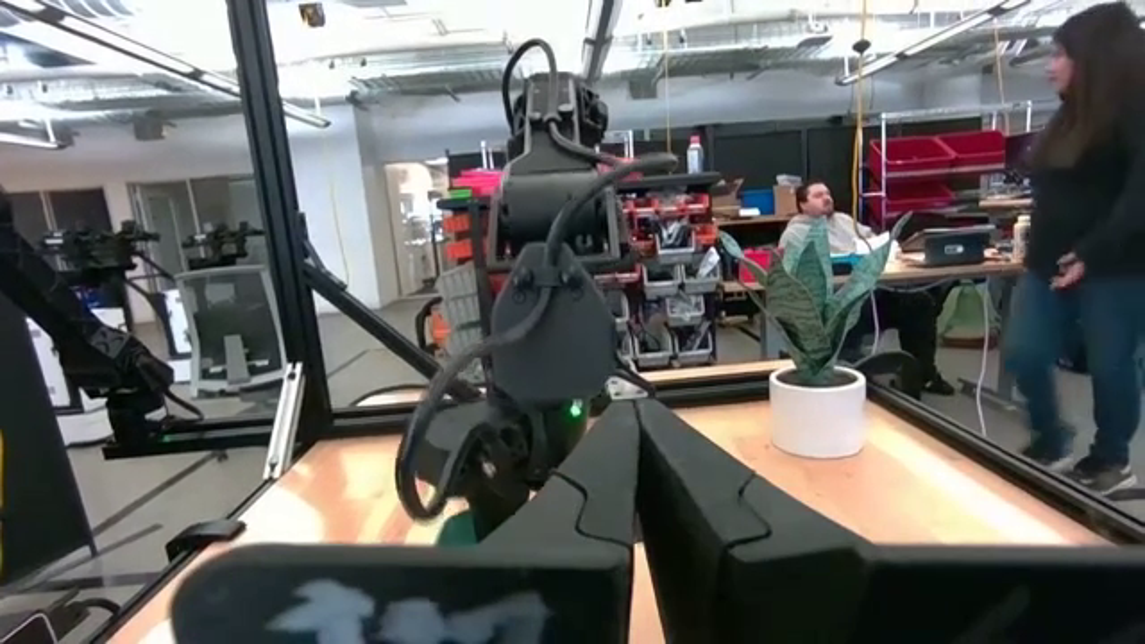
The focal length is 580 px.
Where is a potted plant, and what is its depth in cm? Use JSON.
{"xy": [813, 310], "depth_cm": 56.8}
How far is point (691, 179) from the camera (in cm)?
223.0
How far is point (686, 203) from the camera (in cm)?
225.0
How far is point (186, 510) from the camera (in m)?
2.401
